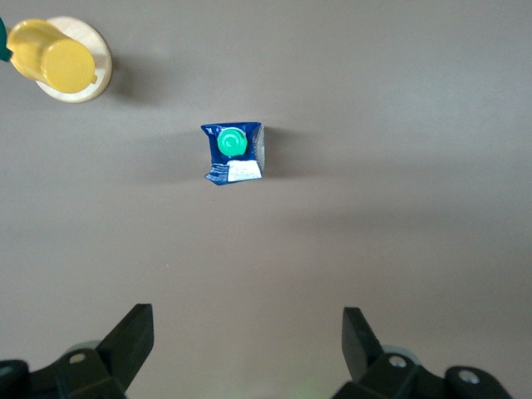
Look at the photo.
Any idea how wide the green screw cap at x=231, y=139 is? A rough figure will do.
about 3 centimeters
